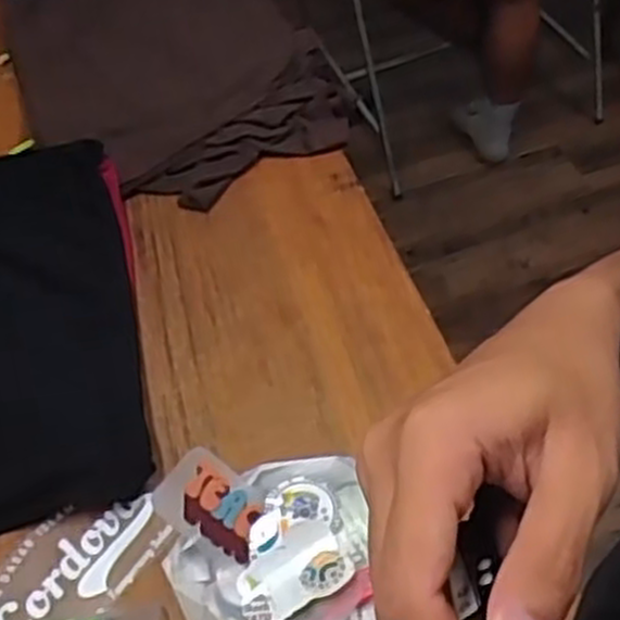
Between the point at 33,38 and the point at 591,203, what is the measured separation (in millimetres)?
1339

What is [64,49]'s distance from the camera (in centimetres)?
121.8

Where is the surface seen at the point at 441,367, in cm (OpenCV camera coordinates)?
(13.2, 5.8, 85.2)

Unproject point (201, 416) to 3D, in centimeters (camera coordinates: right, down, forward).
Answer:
(-10.2, 10.4, 85.5)

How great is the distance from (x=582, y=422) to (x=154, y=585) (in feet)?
1.920

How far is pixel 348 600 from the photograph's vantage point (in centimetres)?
69.8

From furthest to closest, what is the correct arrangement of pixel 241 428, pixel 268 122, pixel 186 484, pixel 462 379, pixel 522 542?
pixel 268 122 > pixel 241 428 > pixel 186 484 > pixel 462 379 > pixel 522 542

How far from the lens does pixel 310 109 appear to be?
1124mm

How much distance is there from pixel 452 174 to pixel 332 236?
1.294 metres

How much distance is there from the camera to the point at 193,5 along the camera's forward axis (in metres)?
1.288

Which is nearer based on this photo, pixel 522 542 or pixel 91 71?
pixel 522 542

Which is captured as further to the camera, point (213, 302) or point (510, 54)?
point (510, 54)

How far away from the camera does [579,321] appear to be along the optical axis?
10.68 inches

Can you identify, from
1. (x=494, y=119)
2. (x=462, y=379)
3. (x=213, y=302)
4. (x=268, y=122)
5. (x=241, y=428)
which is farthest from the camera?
(x=494, y=119)

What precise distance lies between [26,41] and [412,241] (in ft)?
3.554

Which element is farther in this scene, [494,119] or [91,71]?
[494,119]

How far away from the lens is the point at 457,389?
0.239 metres

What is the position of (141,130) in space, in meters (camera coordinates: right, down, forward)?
(-0.202, -0.220, 1.104)

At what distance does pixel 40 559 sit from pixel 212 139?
1.764 ft

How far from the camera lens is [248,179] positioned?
41.92 inches

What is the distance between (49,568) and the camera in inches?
30.66

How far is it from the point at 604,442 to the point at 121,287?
0.838m

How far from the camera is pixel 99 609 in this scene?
74.9cm
